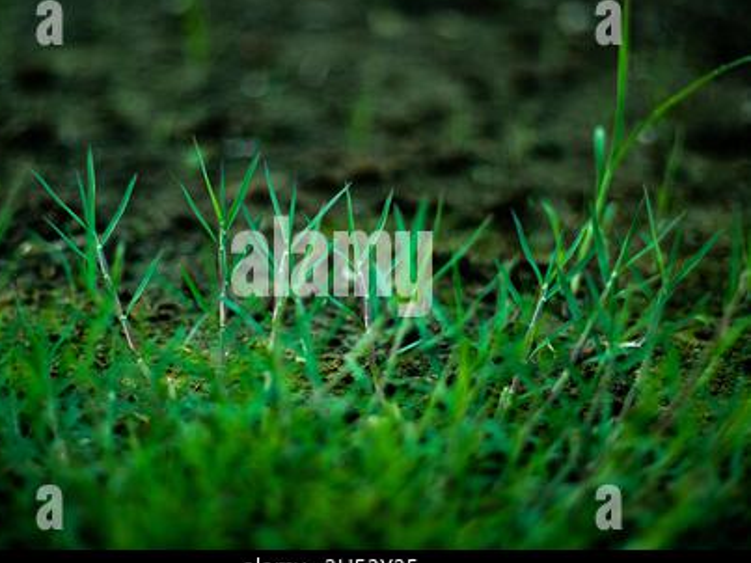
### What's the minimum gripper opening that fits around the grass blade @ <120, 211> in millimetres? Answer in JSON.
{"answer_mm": 3}

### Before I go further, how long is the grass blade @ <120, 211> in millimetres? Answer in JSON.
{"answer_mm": 25}

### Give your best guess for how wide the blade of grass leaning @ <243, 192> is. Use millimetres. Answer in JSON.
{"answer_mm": 3}

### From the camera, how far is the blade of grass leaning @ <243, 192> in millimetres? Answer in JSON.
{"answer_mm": 476}

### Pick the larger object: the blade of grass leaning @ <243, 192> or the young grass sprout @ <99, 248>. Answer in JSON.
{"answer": "young grass sprout"}

